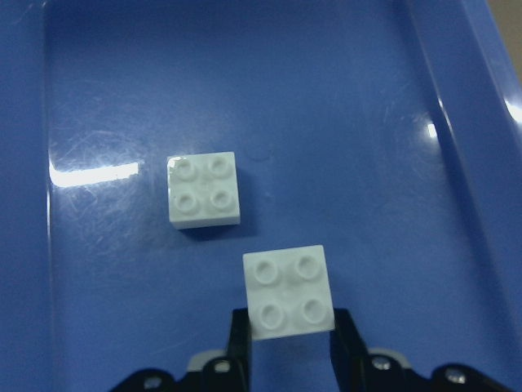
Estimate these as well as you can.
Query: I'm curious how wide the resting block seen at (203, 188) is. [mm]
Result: 31 mm
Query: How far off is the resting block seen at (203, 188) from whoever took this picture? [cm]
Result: 17.2 cm
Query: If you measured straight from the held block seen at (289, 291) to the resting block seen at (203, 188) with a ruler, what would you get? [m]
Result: 0.062 m
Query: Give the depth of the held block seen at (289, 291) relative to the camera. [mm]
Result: 143 mm
